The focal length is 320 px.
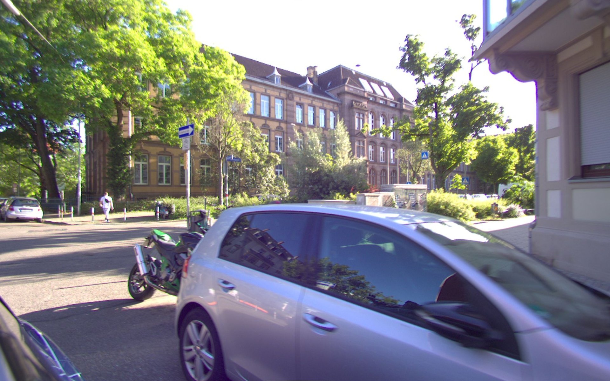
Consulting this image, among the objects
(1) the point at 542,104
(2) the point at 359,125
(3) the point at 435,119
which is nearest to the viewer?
(1) the point at 542,104

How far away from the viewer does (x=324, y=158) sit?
10548 mm

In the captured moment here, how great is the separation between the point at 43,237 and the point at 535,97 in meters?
14.9

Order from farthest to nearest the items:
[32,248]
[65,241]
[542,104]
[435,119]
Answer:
[435,119]
[65,241]
[32,248]
[542,104]

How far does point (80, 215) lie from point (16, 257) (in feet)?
58.1

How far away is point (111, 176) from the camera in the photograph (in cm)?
2576

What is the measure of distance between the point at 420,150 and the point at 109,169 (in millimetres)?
33928

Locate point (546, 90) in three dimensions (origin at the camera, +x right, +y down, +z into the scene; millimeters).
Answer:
(4482, -1755, 5770)

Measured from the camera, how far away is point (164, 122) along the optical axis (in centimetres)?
2422

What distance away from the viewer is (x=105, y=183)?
31.0 meters

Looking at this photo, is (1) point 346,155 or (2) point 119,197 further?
(2) point 119,197

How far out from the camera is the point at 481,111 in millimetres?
16585

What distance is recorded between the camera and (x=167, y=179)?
39.6 meters

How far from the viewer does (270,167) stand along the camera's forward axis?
33.7 m

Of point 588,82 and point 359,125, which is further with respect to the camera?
point 359,125

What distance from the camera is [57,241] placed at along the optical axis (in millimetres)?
10089

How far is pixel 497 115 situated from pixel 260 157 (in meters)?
22.1

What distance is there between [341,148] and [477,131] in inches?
350

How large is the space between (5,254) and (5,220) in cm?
1528

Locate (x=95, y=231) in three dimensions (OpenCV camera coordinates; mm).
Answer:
(-8301, 1653, 12860)

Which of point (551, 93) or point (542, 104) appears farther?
point (542, 104)

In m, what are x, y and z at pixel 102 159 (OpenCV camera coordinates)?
(-19.45, -2.84, 31.12)

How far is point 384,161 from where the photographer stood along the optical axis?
185 feet
